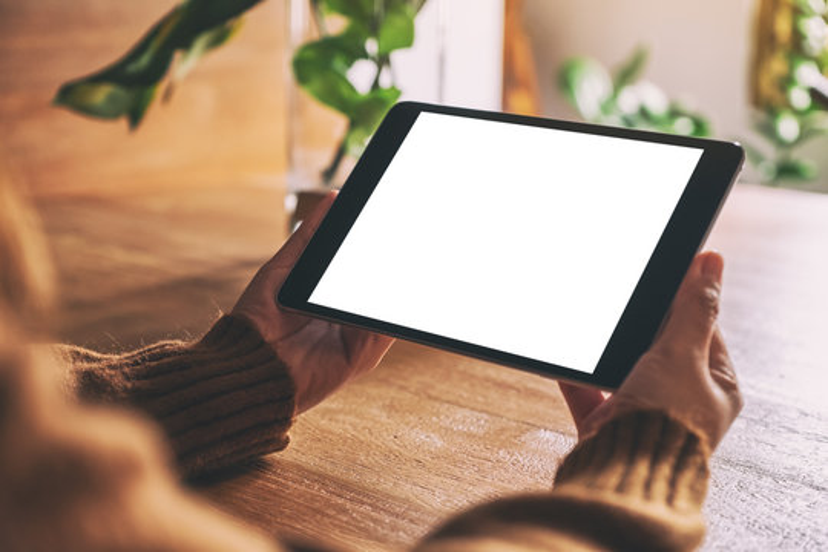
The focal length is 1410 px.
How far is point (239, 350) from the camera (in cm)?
65.6
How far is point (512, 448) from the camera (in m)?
0.664
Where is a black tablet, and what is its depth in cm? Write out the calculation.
Position in the image: (514, 236)
Opposite edges: (302, 255), (712, 223)
Size in the image = sqrt((712 - 302)**2 + (255 - 223)**2) = 411 px
True size ~ 18.5 cm
Distance = focal length * true size / size in the image = 1410 * 18.5 / 411 = 63.5 cm
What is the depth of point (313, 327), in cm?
68.4
